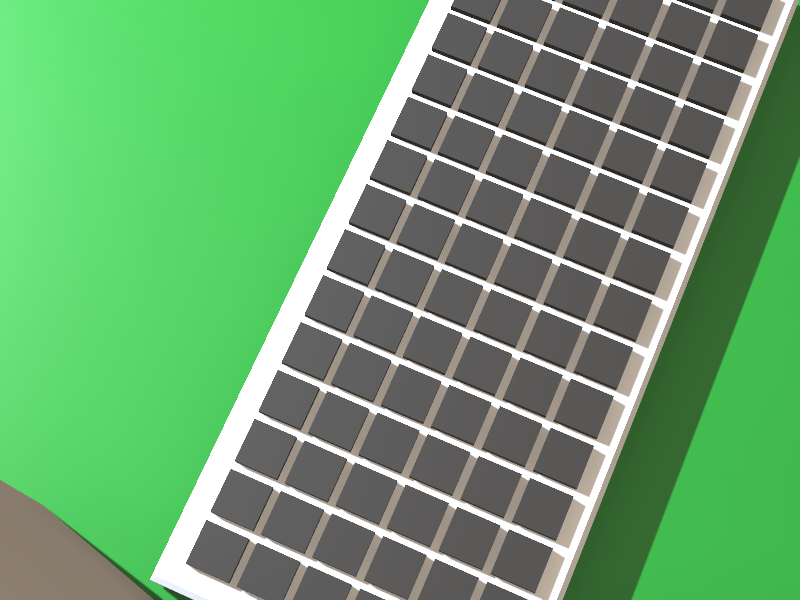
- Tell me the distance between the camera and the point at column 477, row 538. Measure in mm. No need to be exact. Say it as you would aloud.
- Four hundred sixty millimetres.
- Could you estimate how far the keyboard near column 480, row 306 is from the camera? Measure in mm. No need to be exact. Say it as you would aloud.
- Four hundred eighty-seven millimetres.
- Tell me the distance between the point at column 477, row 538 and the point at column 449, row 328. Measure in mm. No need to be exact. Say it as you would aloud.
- Seventy-four millimetres.
